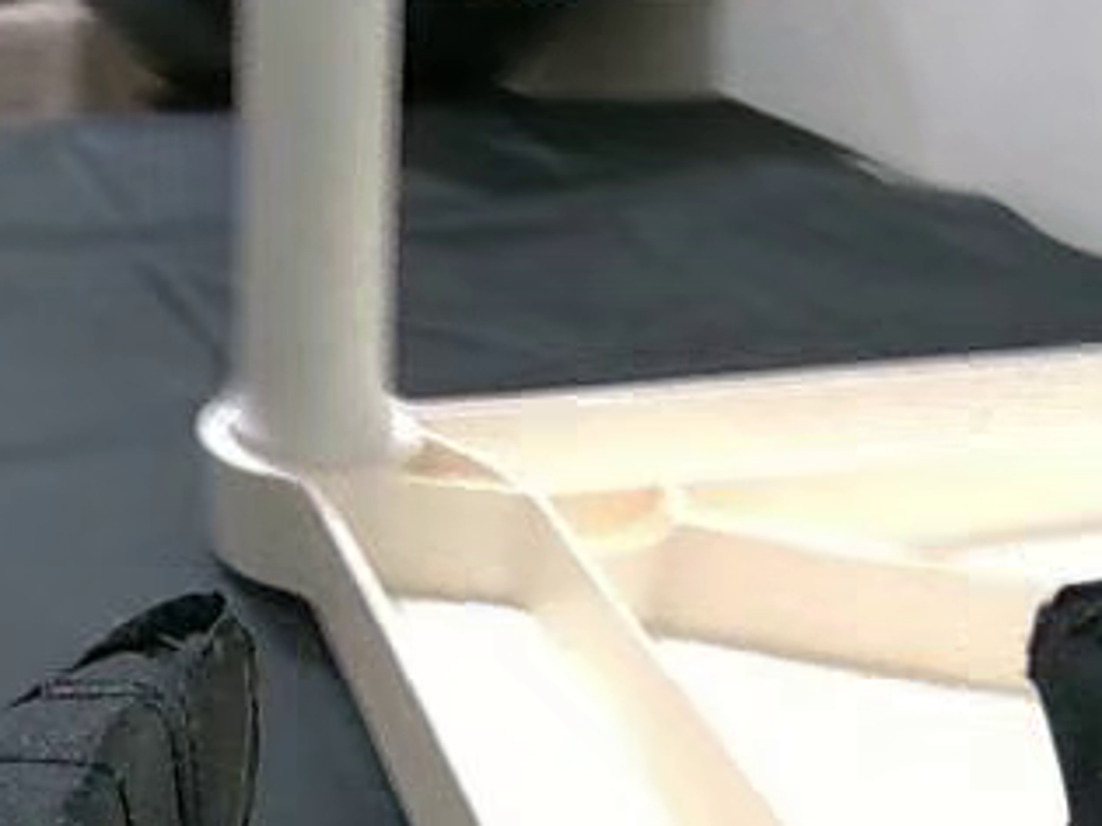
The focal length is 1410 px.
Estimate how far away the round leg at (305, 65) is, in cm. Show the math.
Actual span ≈ 3.7 cm
Endpoints: (239, 64), (396, 67)
Apparent span = √((396 − 239)² + (67 − 64)²) = 157 px
Depth = focal length × actual span / apparent span = 1410 × 3.7 / 157 = 33.2 cm
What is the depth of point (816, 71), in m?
0.876
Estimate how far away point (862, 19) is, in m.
0.840
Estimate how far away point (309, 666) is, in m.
0.341
